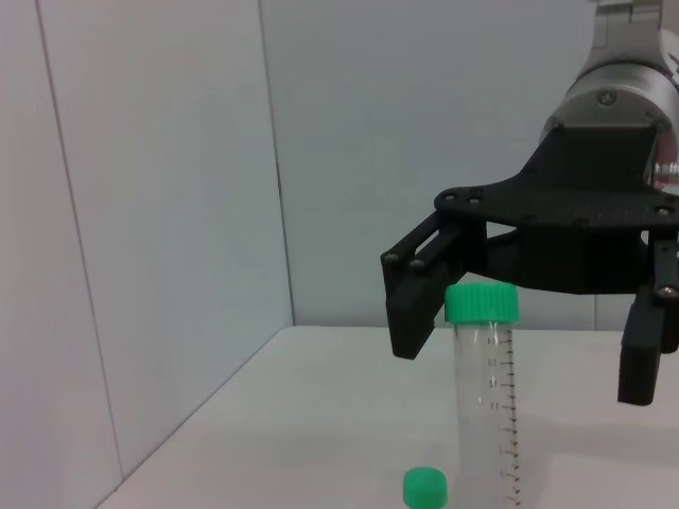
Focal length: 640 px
is the spot at pixel 91,54 behind the spot at pixel 507,41 depth-wise
(Y/N) -> N
is the spot at pixel 181,476 behind the spot at pixel 324,50 depth-wise
(Y/N) -> N
is the spot at pixel 112,165 behind the spot at pixel 207,241 depth-wise
(Y/N) -> N
Tell me the distance between the camera and the spot at pixel 173,328. (Unit: millimeters) Use a full sentence. -> Seen from the camera, the spot at pixel 173,328 lies at a depth of 613 millimeters.
How far is the spot at pixel 324,50 located from the spot at pixel 207,241 in millimeters? Use a full sentence. -> Measured in 3D, the distance from the spot at pixel 324,50 to the spot at pixel 207,241 is 283 millimeters.
What is the Euclidean distance between the spot at pixel 173,328 and the spot at pixel 181,476 in millimeters? Reply in plain English. -> Straight-line distance, the spot at pixel 173,328 to the spot at pixel 181,476: 138 millimeters.
